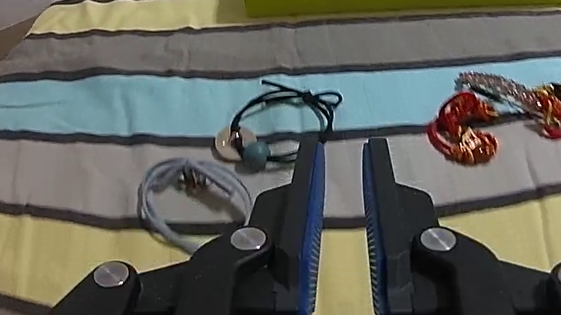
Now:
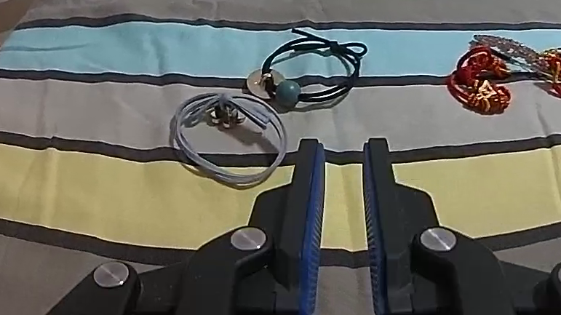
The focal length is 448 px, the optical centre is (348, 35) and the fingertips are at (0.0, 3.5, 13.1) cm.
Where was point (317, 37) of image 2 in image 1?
[289, 87]
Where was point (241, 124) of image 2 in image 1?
[208, 190]
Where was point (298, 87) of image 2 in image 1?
[267, 147]
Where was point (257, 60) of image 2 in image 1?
[227, 115]
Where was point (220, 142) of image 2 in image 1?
[188, 209]
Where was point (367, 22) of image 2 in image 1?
[345, 65]
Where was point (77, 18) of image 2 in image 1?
[50, 71]
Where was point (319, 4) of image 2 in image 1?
[294, 45]
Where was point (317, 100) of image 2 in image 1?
[287, 161]
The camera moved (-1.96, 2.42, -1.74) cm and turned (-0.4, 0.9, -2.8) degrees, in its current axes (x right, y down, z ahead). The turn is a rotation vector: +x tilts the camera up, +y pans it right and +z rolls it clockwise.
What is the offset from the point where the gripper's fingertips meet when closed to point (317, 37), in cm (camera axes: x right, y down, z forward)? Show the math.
Match in image 1: (289, 87)
Lens distortion: small
With the camera's turn undone = (289, 87) rotated by (0.4, -0.9, 2.8) degrees = (279, 81)
Parallax in y = 81 - 37 = 44 px
Pixels from centre = 81 - 35 = 46 px
Depth = (focal length · move down - pixels from centre · move ahead) / parallax = (448 · 2.42 - 46 · (-1.74)) / 44 = (1084.16 - (-80.04)) / 44 = 1164.2 / 44 = 26.5 cm
Right of the camera = (x - centre x) · depth / focal length = (317 - 348) · 26.5 / 448 = -1.8 cm
Down from the camera = (y - centre y) · depth / focal length = (37 - 35) · 26.5 / 448 = 0.1 cm
From the fingertips = (right, down, depth) - fingertips = (-1.8, 0.1, 26.5) - (0.0, 3.5, 13.1) = (-1.8, -3.4, 13.4) cm
Between the fingers? no
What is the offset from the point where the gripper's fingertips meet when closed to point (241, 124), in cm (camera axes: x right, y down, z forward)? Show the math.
Match in image 1: (208, 190)
Lens distortion: too large to triangulate
Depth by eye ≈ 21.2 cm
Right of the camera ≈ -5.3 cm
Down from the camera ≈ 4.4 cm
From the fingertips = (right, down, depth) - fingertips = (-5.3, 4.4, 21.2) - (0.0, 3.5, 13.1) = (-5.3, 0.9, 8.1) cm
Between the fingers? no
